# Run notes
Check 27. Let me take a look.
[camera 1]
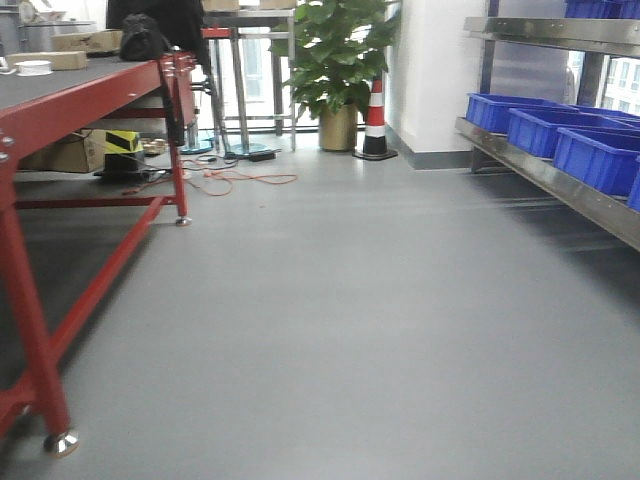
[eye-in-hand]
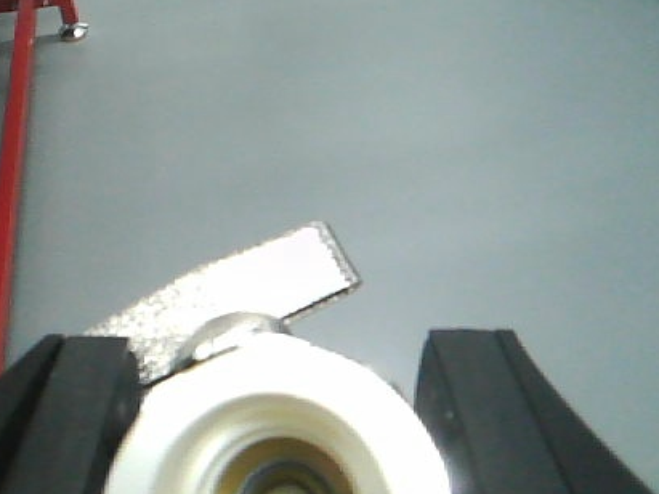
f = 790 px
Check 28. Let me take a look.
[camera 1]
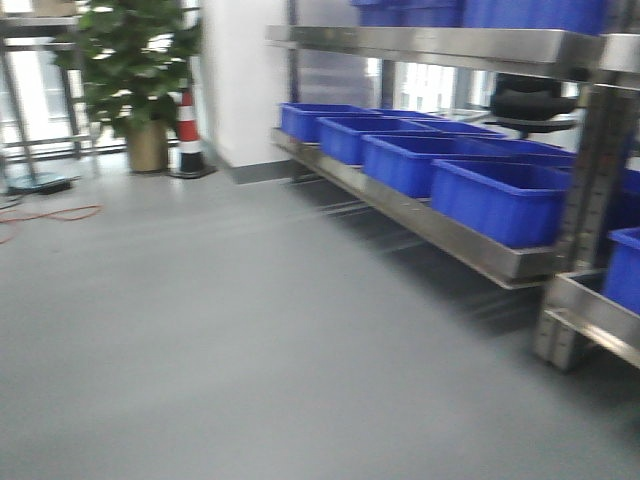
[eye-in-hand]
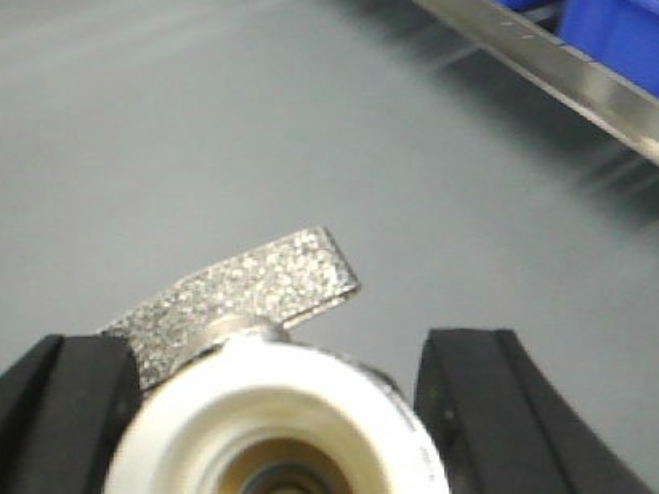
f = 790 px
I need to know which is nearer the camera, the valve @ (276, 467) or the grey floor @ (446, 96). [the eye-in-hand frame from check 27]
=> The valve
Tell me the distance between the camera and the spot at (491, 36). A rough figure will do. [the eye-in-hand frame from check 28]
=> 1597 millimetres
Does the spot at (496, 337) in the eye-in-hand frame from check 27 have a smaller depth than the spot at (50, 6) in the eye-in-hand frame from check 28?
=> Yes
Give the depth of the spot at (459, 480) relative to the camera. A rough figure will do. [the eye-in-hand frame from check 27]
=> 100 millimetres
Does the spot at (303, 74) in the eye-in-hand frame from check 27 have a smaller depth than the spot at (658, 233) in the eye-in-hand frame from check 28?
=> No
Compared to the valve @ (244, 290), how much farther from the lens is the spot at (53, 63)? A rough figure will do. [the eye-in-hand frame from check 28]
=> 1727 millimetres
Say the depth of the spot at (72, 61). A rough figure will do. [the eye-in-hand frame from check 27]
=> 1955 millimetres
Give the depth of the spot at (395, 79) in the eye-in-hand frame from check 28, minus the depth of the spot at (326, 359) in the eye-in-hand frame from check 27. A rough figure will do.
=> 1793 millimetres
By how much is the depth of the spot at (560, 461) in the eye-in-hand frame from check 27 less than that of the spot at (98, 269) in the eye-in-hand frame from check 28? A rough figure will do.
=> 1465 millimetres
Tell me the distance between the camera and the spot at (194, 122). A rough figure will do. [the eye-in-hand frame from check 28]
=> 1831 millimetres
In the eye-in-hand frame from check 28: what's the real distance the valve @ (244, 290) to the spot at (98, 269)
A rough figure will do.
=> 1371 millimetres
